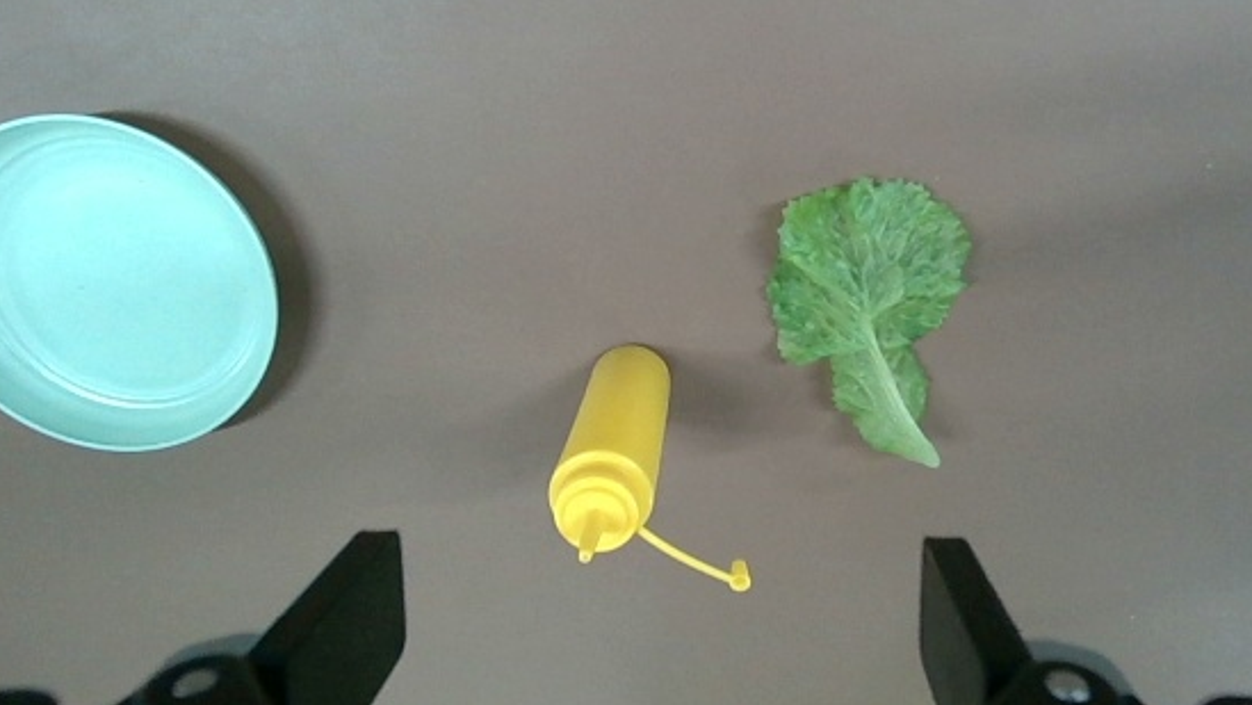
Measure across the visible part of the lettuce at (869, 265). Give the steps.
True span ~ 14.0 cm
Opposite edges: (846, 417), (882, 180)
Apparent span = sqrt((882 - 846)**2 + (417 - 180)**2) = 240 px
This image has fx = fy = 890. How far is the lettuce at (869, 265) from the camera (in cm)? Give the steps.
Distance = focal length * true span / apparent span = 890 * 14.0 / 240 = 51.9 cm
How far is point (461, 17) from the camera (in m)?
0.475
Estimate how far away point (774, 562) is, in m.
0.567
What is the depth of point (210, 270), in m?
0.504
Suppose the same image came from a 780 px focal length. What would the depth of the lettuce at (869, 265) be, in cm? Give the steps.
Distance = focal length * true span / apparent span = 780 * 14.0 / 240 = 45.5 cm
